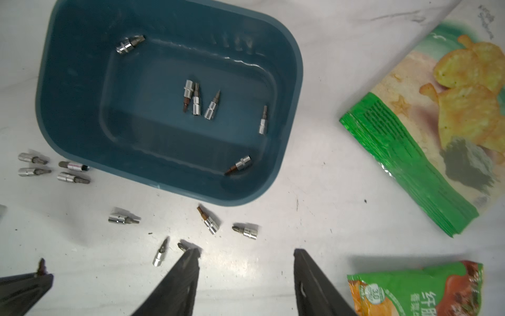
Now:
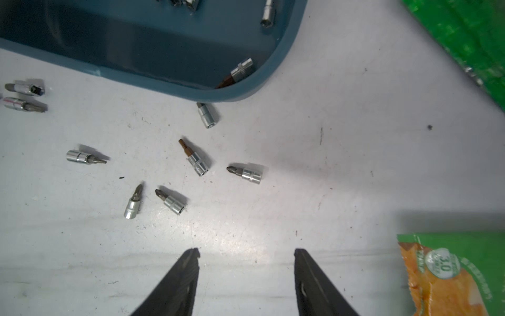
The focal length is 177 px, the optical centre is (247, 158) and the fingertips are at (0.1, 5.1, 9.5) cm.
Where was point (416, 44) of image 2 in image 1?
[354, 148]
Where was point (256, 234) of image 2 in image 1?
[253, 275]
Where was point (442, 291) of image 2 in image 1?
[375, 312]
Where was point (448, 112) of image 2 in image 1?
[375, 192]
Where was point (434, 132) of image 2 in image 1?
[368, 204]
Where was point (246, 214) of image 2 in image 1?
[246, 260]
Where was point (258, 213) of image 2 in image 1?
[254, 259]
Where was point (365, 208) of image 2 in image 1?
[328, 254]
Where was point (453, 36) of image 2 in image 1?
[374, 148]
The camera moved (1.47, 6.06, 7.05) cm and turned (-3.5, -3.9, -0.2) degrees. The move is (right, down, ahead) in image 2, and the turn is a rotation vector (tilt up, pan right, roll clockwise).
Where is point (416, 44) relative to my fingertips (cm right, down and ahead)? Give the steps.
Same point in image 1: (354, 148)
Lens distortion: small
Corrected for the turn = (354, 148) rotated by (3.5, 3.9, 0.2) degrees = (372, 137)
Shift in y = 137 − 44 = 93 px
Pixels from centre = 137 − 158 = -21 px
Depth = (focal length × move down − pixels from centre × move ahead) ÷ shift = (177 × 6.06 − (-21) × 7.05) ÷ 93 = (1072.62 − (-148.05)) ÷ 93 = 1220.67 ÷ 93 = 13.1 cm
Right of the camera ≈ 12.6 cm
Down from the camera ≈ -7.9 cm
Offset = (right, down, depth) − fingertips = (12.6, -7.9, 13.1) − (0.1, 5.1, 9.5) = (12.5, -13.0, 3.6) cm
Is that point where the fingertips would close? no
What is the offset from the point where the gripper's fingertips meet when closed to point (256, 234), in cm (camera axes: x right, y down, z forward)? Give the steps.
Same point in image 1: (253, 275)
Lens distortion: small, but non-square pixels can throw off triangulation
Depth by eye ≈ 17.0 cm
Right of the camera ≈ 0.8 cm
Down from the camera ≈ 6.9 cm
Offset = (right, down, depth) − fingertips = (0.8, 6.9, 17.0) − (0.1, 5.1, 9.5) = (0.7, 1.8, 7.5) cm
Is that point where the fingertips would close? no
